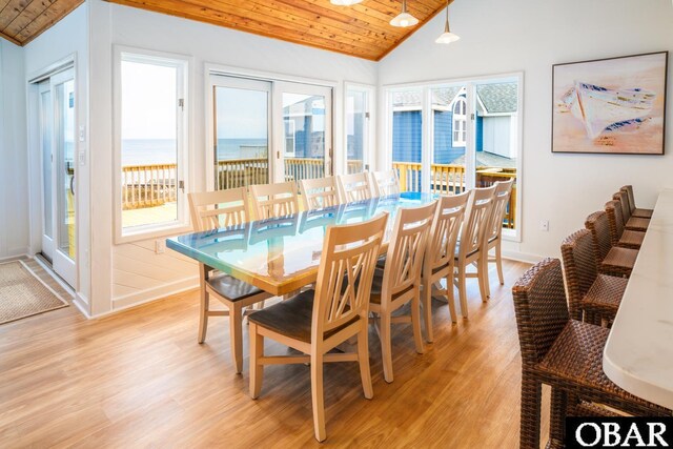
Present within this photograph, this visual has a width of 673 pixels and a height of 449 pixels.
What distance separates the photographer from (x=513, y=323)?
341 cm

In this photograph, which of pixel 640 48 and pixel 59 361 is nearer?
pixel 59 361

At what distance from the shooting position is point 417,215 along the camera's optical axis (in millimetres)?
2529

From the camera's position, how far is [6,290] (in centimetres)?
414

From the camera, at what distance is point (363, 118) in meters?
6.32

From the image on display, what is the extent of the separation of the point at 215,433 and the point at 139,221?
2428 mm

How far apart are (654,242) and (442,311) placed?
76.9 inches

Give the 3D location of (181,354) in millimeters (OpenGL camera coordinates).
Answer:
(-1006, -846, -2936)

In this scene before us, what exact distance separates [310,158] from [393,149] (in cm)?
147

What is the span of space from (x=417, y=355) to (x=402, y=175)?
3.93 m

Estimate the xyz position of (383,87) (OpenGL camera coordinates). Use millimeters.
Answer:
(649, 1897, -6277)

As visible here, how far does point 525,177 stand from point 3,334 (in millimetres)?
5054

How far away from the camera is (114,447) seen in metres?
2.05

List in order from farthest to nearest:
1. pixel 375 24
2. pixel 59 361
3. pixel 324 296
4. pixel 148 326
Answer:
1. pixel 375 24
2. pixel 148 326
3. pixel 59 361
4. pixel 324 296

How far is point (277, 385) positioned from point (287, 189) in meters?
1.69

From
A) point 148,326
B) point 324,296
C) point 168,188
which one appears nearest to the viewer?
point 324,296

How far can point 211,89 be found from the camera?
4.35 m

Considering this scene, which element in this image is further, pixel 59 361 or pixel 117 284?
pixel 117 284

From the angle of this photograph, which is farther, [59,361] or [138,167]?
[138,167]

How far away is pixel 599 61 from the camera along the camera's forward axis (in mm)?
4418

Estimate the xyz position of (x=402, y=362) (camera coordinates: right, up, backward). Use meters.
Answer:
(0.41, -0.86, -2.84)

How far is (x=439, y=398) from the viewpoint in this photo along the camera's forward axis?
2.44 m

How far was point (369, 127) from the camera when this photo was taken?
6.41m
